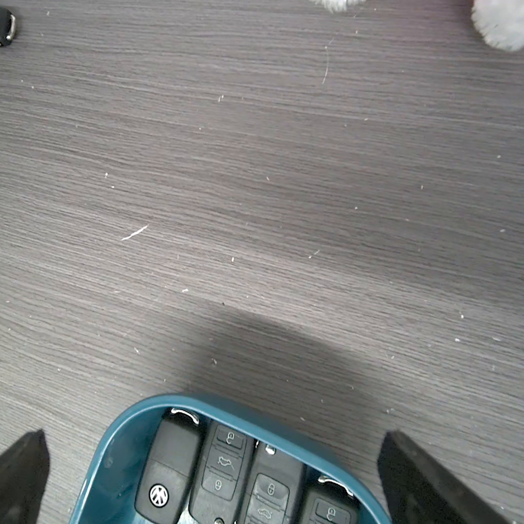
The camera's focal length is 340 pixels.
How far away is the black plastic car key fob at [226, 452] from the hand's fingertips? 14 cm, roughly.
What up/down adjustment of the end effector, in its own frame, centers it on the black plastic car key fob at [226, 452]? Go 11 cm down.
